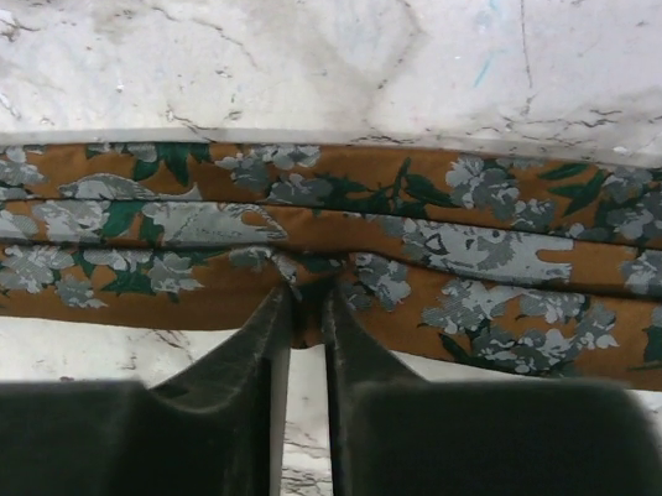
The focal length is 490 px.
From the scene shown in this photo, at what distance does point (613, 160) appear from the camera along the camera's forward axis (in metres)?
0.130

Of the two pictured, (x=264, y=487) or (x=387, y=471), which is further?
(x=264, y=487)

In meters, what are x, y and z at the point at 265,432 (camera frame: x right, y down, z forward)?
(-0.010, 0.029, 0.078)

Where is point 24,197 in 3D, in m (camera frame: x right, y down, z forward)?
(-0.091, -0.015, 0.142)

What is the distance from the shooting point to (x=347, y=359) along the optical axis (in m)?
0.089

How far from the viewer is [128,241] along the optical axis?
0.145 m

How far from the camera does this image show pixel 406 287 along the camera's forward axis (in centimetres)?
14.2

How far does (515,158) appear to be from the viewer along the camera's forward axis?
12.7 centimetres

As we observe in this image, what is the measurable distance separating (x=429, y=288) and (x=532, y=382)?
0.108 m

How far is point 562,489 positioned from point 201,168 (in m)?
0.120

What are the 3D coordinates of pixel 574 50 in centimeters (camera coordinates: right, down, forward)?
(6.1, -5.0, 11.9)

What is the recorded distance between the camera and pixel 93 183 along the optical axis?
0.137 m

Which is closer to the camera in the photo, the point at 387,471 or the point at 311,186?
the point at 387,471

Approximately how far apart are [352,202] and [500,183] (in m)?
0.040

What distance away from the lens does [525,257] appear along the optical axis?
13.6cm

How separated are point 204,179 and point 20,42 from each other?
2.39 inches

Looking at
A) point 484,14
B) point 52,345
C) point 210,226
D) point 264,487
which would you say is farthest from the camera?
point 52,345

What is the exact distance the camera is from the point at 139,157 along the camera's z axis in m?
0.132

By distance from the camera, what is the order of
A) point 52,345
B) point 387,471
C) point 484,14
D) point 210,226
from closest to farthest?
point 387,471 < point 484,14 < point 210,226 < point 52,345

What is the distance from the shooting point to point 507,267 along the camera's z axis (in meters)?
0.137

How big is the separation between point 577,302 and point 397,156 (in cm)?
6.6

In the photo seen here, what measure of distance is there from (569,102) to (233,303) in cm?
11.0

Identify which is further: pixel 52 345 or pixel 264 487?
pixel 52 345
